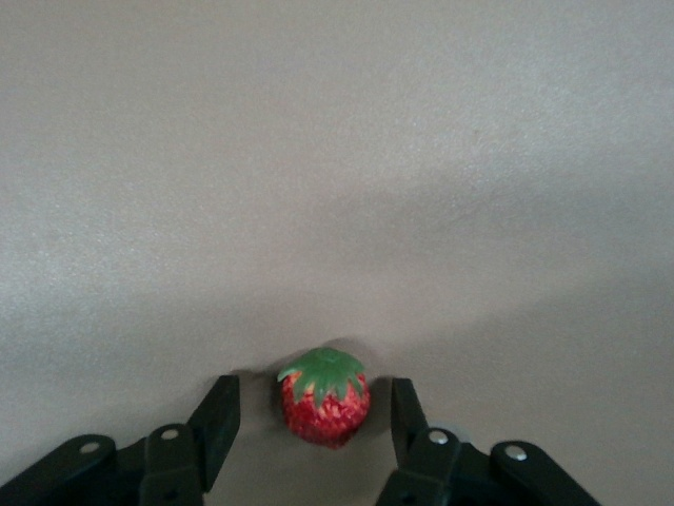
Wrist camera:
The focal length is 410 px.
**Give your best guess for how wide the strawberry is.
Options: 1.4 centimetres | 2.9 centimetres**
2.9 centimetres

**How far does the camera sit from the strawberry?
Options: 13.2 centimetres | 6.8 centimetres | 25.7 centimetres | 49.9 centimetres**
13.2 centimetres

